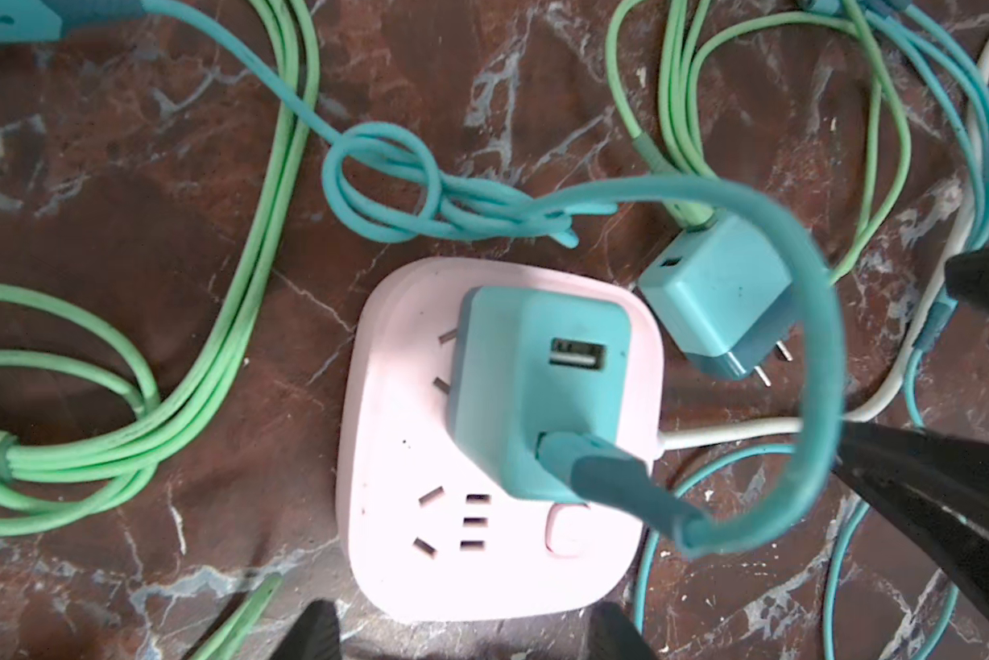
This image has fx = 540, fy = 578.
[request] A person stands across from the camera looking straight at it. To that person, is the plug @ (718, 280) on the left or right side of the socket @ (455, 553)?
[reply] left
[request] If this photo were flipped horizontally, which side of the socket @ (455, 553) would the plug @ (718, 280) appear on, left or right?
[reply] left
